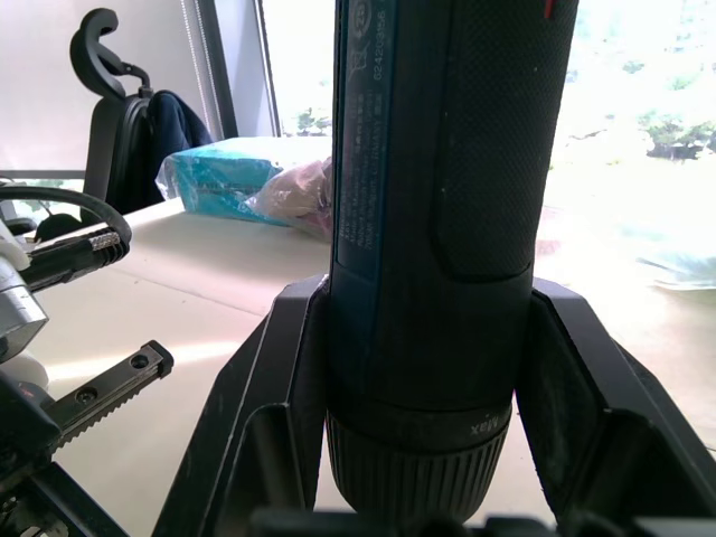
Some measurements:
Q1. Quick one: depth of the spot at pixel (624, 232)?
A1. 0.422 metres

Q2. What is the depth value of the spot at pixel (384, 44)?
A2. 0.060 metres

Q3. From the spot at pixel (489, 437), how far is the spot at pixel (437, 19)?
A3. 0.069 metres

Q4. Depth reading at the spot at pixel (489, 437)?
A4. 0.079 metres

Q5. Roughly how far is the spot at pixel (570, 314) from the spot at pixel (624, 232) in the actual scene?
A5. 0.420 metres

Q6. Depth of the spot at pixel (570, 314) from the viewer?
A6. 0.071 metres

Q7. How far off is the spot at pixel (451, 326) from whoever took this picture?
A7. 0.069 metres

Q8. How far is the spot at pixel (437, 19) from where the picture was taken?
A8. 0.057 metres

